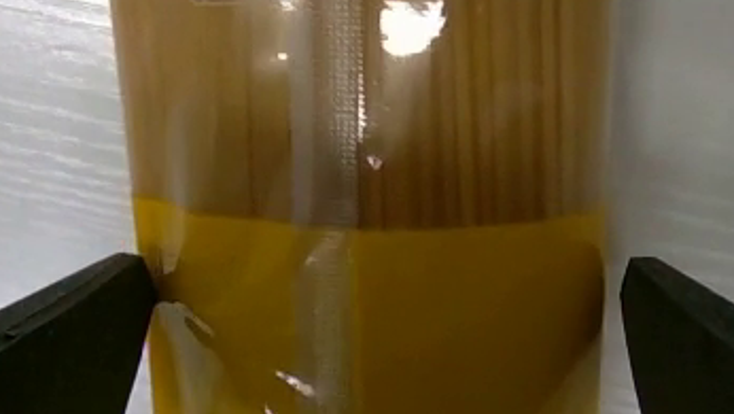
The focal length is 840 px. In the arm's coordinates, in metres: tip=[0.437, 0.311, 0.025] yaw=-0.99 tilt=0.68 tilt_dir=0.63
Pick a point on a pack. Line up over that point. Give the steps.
Pack: pixel (368, 64)
Where the gripper would land: (382, 272)
Error right in the image ≈ 0.000 m
Error up in the image ≈ 0.038 m
Image right, in the arm's axes = (cos(yaw), sin(yaw)) = (cos(-0.99), sin(-0.99)) = (0.549, -0.836)
Image up, in the arm's axes = (-sin(yaw), cos(yaw)) = (0.836, 0.549)
Move = error right × image right + error up × image up = 0.000 × (0.549, -0.836) + 0.038 × (0.836, 0.549) = (0.032, 0.021) m
Goal = tip + move = (0.437, 0.311) + (0.032, 0.021) = (0.469, 0.332) m
Distance to move = √(0.032² + 0.021²) = 0.038 m
Already lined up (within 0.02 m)? 0.038 ≥ 0.02, so no
